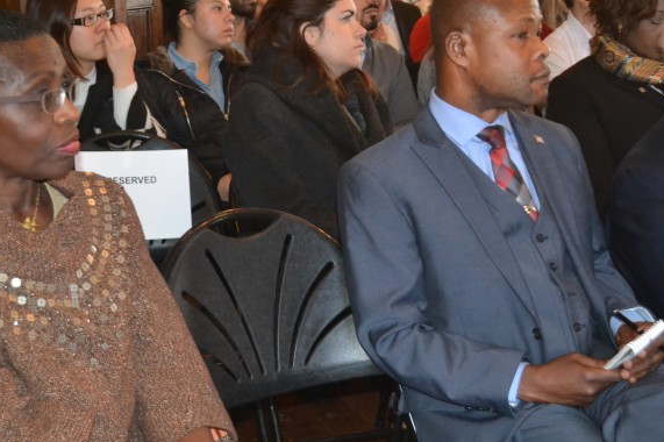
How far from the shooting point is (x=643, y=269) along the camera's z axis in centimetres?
256

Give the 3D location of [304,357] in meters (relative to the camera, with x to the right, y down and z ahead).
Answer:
(-0.07, 0.33, 2.44)

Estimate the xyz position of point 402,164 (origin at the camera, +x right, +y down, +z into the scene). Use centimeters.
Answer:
(16, -13, 240)

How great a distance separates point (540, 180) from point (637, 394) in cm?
58

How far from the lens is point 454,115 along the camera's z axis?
252 centimetres

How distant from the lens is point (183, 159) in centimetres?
304

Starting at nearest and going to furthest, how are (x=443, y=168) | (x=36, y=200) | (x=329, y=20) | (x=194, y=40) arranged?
(x=36, y=200) → (x=443, y=168) → (x=329, y=20) → (x=194, y=40)

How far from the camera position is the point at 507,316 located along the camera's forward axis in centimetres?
233

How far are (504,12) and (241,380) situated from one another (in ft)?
3.61

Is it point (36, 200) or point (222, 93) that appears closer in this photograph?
point (36, 200)

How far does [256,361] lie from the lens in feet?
7.88

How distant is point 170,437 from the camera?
200 centimetres

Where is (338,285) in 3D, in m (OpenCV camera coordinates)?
(0.02, 0.16, 2.51)

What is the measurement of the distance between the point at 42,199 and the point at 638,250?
1.44 metres

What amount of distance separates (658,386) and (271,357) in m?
0.86

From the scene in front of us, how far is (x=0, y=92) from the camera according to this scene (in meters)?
1.87

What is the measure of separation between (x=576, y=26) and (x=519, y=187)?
2.50 meters

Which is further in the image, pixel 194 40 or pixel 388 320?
pixel 194 40

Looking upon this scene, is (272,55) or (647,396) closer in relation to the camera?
(647,396)

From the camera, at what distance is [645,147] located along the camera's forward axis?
8.81 feet

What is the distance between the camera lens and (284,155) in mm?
3440

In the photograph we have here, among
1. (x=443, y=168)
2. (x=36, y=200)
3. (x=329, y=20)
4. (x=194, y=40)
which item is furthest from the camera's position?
(x=194, y=40)

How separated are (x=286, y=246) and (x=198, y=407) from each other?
0.59 metres
